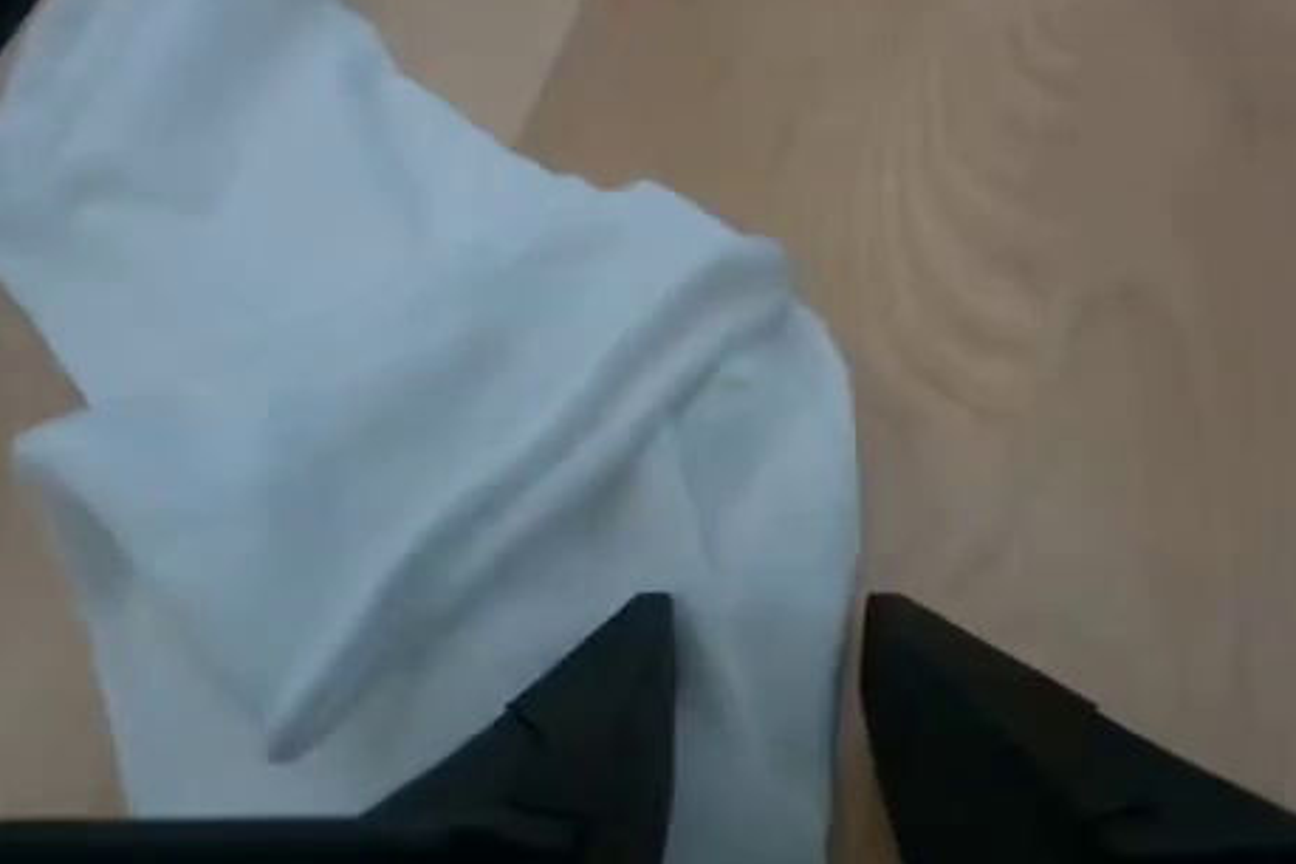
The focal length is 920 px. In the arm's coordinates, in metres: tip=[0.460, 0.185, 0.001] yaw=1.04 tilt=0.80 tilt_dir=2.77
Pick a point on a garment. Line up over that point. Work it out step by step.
Garment: pixel (464, 416)
Where the gripper would land: (766, 636)
Gap right in the image: about -0.038 m
Gap up in the image: about 0.027 m
Image right, in the arm's axes = (cos(yaw), sin(yaw)) = (cos(1.04), sin(1.04)) = (0.506, 0.862)
Image up, in the arm's axes = (-sin(yaw), cos(yaw)) = (-0.862, 0.506)
Move = gap right * image right + gap up * image up = -0.038 * (0.506, 0.862) + 0.027 * (-0.862, 0.506) = (-0.043, -0.019) m
New position = tip + move = (0.460, 0.185) + (-0.043, -0.019) = (0.417, 0.166) m
Length of the move = sqrt((-0.043)^2 + (-0.019)^2) = 0.047 m
Lined up already (within 0.02 m)? 0.047 >= 0.02, so no
